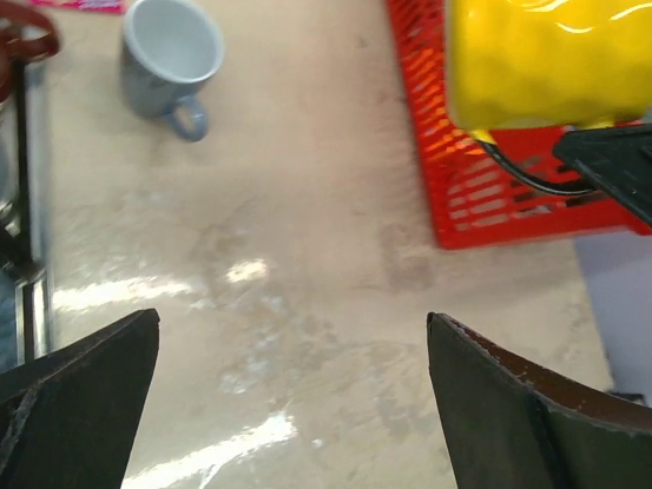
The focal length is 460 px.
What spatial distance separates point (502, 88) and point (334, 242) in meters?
0.28

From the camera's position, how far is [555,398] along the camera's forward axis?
8.1 centimetres

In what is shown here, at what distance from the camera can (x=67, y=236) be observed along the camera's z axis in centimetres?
33.7

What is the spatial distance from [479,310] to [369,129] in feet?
0.85

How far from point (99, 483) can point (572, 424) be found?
0.10 m

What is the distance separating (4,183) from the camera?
0.25 meters

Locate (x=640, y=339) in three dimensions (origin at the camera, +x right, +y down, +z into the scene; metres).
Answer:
(0.487, 0.148, 0.714)

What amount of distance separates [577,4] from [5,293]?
368 mm

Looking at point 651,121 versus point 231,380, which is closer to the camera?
point 651,121

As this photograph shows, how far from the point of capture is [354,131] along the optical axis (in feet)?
1.71

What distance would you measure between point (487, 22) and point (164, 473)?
0.36m

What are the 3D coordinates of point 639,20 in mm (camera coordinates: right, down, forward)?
(127, -91, 187)

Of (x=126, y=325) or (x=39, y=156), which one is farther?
(x=39, y=156)

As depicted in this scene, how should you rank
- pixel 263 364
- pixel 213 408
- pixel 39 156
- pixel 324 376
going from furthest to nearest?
pixel 324 376 → pixel 263 364 → pixel 213 408 → pixel 39 156

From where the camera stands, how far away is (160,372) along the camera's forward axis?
1.158 feet

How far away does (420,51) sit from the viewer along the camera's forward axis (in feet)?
1.78

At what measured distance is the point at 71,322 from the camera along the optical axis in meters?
0.33

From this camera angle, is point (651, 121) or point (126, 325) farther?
point (651, 121)

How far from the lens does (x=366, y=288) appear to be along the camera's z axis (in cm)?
48.1

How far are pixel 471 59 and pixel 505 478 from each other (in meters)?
0.17

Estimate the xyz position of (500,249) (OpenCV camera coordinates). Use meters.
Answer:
(0.234, 0.006, 0.620)

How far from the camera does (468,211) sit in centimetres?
50.2

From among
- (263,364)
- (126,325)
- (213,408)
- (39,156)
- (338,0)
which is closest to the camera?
(126,325)
